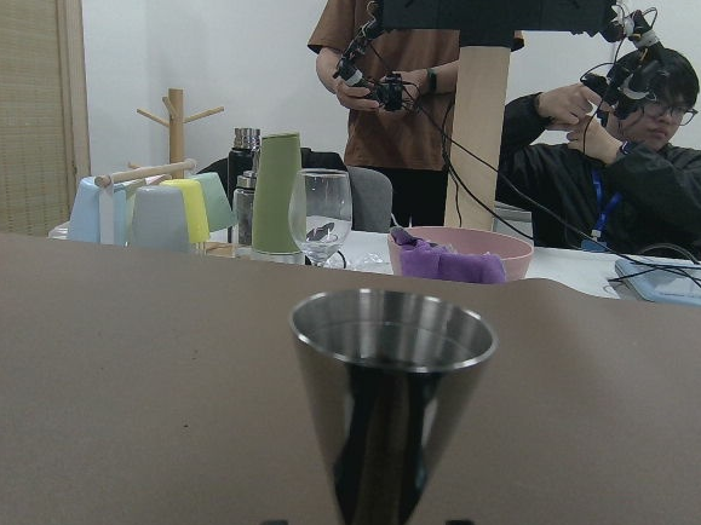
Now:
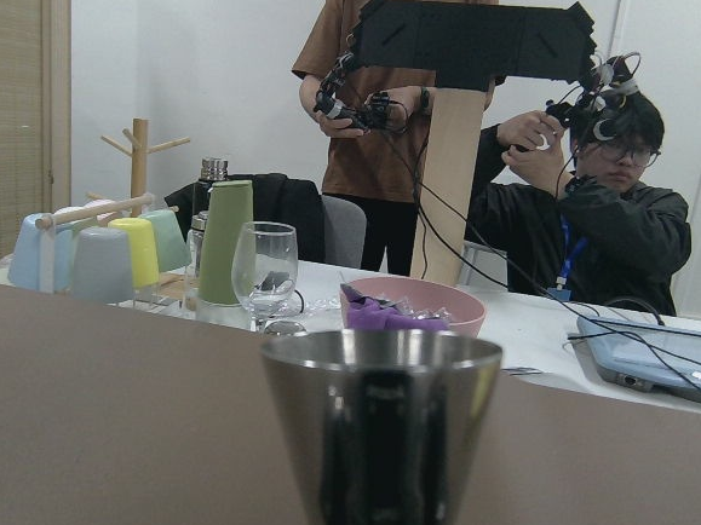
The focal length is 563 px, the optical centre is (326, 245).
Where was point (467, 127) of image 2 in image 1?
[494, 83]
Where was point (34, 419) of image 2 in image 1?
[139, 333]
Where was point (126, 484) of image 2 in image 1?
[243, 375]
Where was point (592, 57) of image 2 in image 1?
[614, 8]
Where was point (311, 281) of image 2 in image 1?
[349, 244]
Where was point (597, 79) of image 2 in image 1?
[620, 30]
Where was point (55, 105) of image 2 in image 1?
[73, 96]
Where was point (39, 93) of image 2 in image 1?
[58, 85]
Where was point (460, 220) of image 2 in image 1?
[491, 174]
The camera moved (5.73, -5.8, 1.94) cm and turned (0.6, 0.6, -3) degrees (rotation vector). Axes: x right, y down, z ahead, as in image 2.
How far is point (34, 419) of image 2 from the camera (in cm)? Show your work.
Same point in image 1: (139, 333)
Lens distortion: small
Without the rotation = (139, 333) rotated by (-0.6, -0.6, 3) degrees = (128, 329)
Disparity in x = 128 - 34 = 94 px
Pixels from centre = 128 - 326 = -198 px
Depth = (focal length × move right - pixels from centre × move ahead) / disparity = (563 × 5.73 - (-198) × 1.94) / 94 = (3225.99 - (-384.12)) / 94 = 3610.11 / 94 = 38.4 cm
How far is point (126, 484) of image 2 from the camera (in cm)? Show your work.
Same point in image 1: (243, 375)
Lens distortion: small
Without the rotation = (243, 375) rotated by (-0.6, -0.6, 3) degrees = (230, 377)
Disparity in y = 377 - 484 = -107 px
Pixels from centre = 377 - 245 = 132 px
Depth = (focal length × move down - pixels from centre × move ahead) / disparity = (563 × (-5.8) - 132 × 1.94) / (-107) = (-3265.4 - 256.08) / (-107) = -3521.48 / (-107) = 32.9 cm
